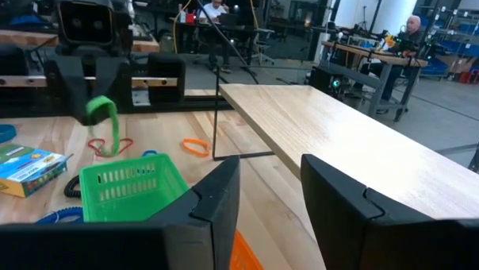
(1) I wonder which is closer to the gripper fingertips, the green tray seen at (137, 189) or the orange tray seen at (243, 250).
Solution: The orange tray
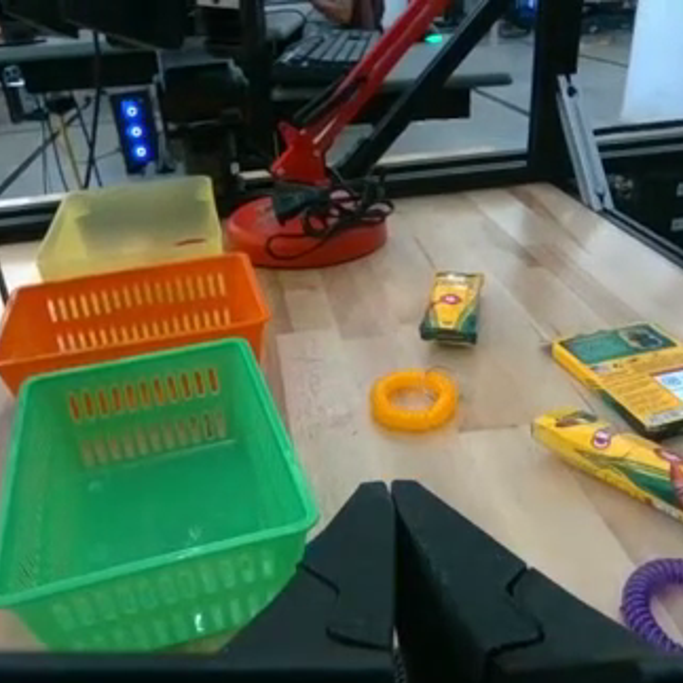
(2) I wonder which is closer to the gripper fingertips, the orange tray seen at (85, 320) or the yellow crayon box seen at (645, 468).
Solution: The yellow crayon box
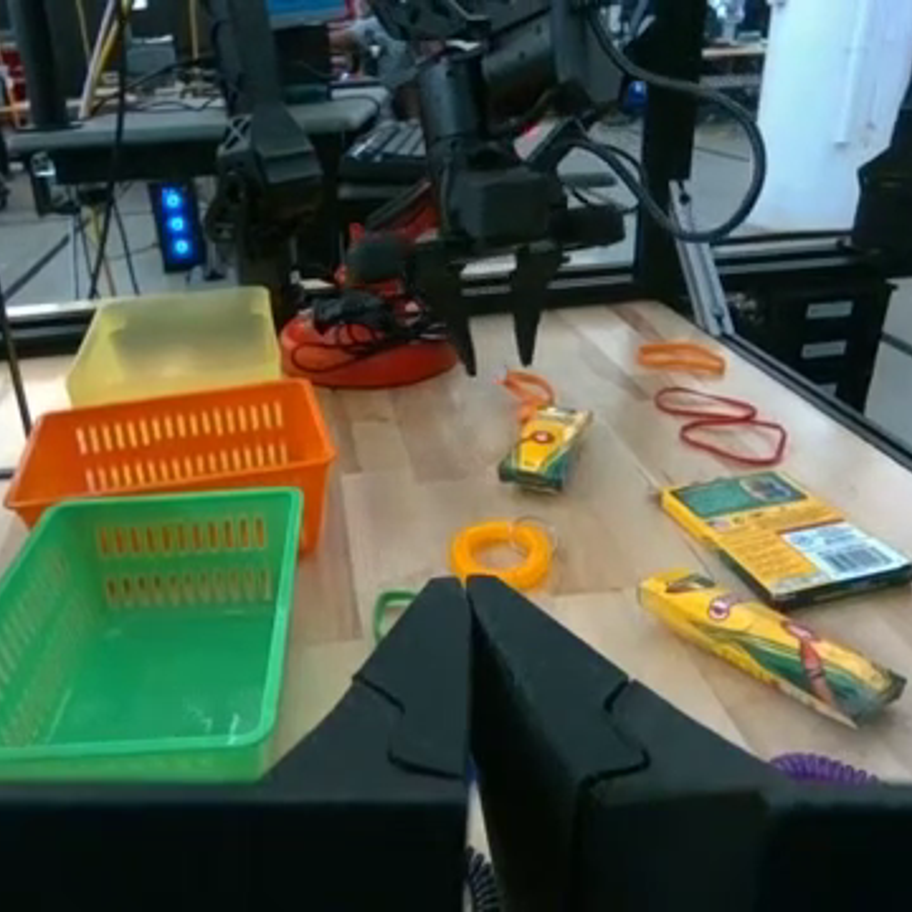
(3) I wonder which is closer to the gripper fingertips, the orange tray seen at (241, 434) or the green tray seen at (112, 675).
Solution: The green tray
